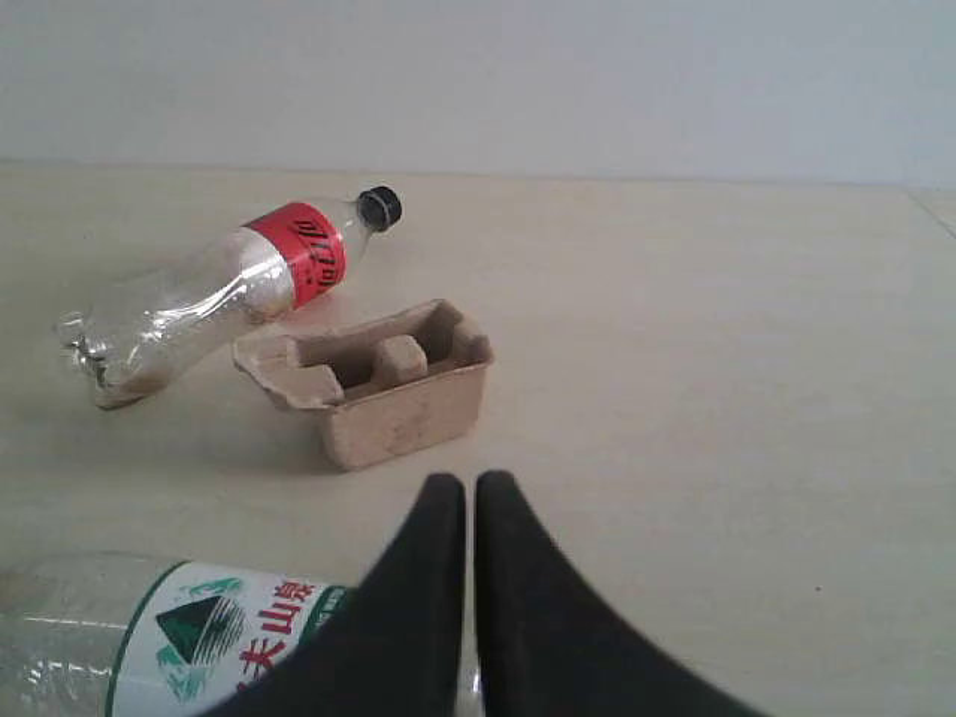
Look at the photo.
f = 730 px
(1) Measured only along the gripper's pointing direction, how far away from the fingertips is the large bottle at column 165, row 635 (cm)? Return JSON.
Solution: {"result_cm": 8.3}
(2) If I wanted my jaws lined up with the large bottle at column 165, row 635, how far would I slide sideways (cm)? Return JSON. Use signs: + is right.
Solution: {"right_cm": -9.5}
